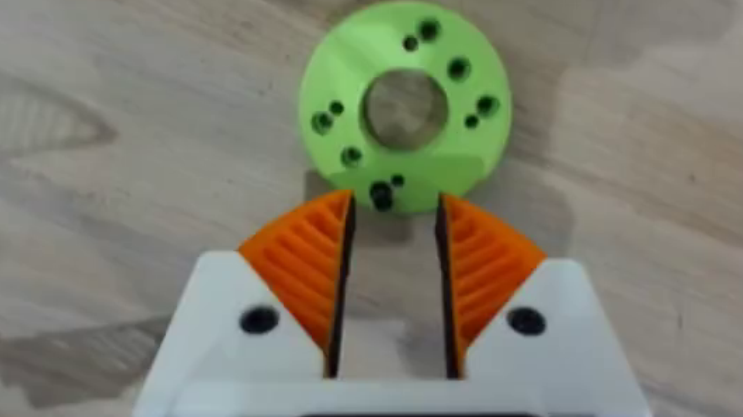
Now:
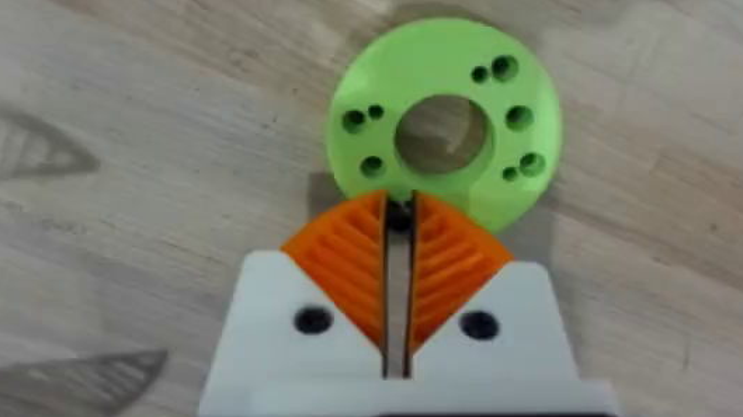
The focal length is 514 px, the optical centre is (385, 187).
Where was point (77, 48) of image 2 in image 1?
[99, 29]
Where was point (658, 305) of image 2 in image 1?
[646, 260]
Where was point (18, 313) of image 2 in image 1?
[44, 281]
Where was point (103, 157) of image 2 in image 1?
[120, 128]
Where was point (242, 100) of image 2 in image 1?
[240, 70]
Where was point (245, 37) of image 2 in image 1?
[242, 12]
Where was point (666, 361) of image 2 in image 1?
[662, 320]
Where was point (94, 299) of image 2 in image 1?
[111, 265]
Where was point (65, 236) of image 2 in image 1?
[86, 204]
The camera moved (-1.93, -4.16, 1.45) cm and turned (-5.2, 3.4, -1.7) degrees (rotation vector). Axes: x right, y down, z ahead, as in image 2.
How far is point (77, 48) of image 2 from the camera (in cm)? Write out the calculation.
In image 1: (99, 29)
Lens distortion: small
Corrected for the turn = (99, 29) rotated by (5.2, -3.4, 1.7) degrees = (53, -40)
Shift in y = -40 - 48 = -88 px
Pixels from centre = -40 - 187 = -227 px
Depth = (focal length * move down - pixels from centre * move ahead) / shift = (514 * (-4.16) - (-227) * 1.45) / (-88) = (-2138.24 - (-329.15)) / (-88) = -1809.09 / (-88) = 20.6 cm
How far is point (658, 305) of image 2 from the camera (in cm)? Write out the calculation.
In image 1: (646, 260)
Lens distortion: small
Corrected for the turn = (646, 260) rotated by (5.2, -3.4, 1.7) degrees = (605, 219)
Shift in y = 219 - 305 = -86 px
Pixels from centre = 219 - 187 = 32 px
Depth = (focal length * move down - pixels from centre * move ahead) / shift = (514 * (-4.16) - 32 * 1.45) / (-86) = (-2138.24 - 46.4) / (-86) = -2184.64 / (-86) = 25.4 cm
